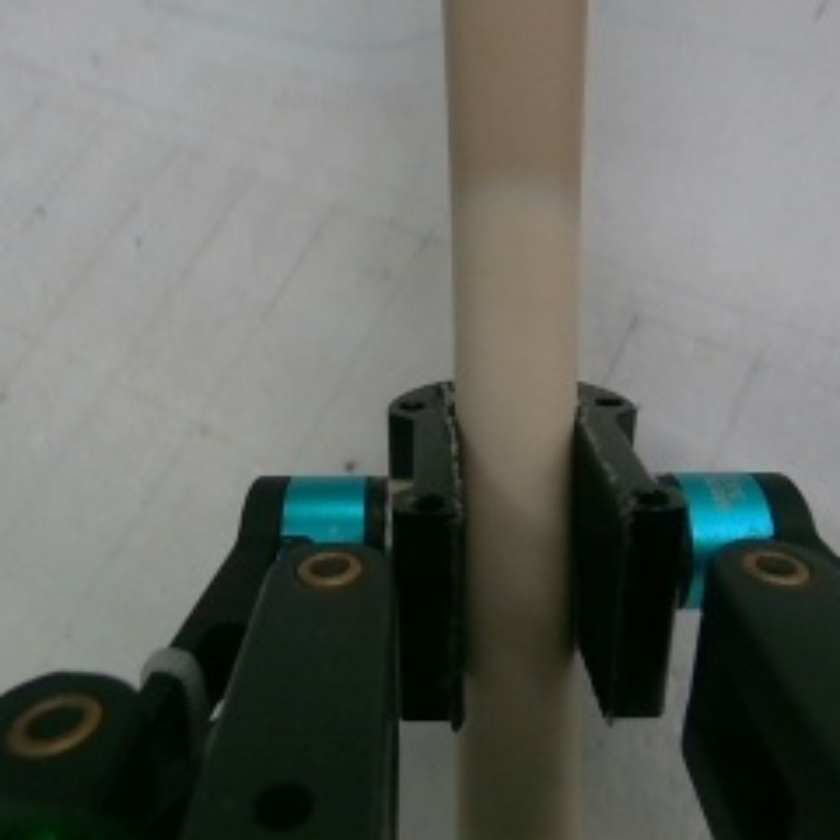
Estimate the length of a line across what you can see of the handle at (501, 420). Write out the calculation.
Physical span ≈ 1.3 cm
Endpoints: (460, 420), (572, 420)
Span in pixels = 572 - 460 = 112 px
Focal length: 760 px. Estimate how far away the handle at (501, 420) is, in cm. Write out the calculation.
Distance = focal length · physical span / span in pixels = 760 · 1.3 / 112 = 8.8 cm
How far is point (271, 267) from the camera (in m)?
0.137
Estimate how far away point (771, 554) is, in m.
0.071
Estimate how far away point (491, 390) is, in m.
0.085
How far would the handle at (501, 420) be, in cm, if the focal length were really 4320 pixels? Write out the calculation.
Distance = focal length · physical span / span in pixels = 4320 · 1.3 / 112 = 50.1 cm
